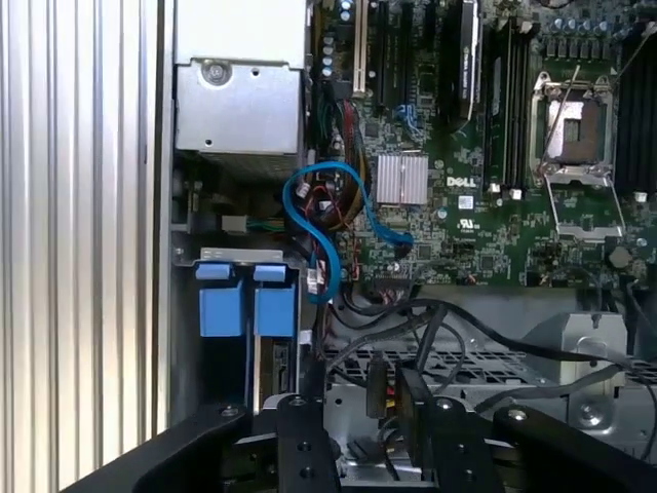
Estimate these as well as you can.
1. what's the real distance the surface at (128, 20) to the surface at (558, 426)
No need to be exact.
roughly 43 centimeters
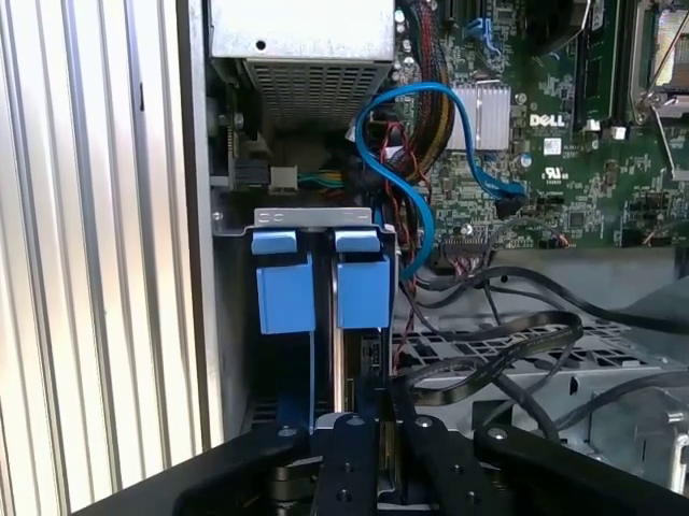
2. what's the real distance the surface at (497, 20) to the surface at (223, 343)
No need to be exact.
roughly 28 centimeters
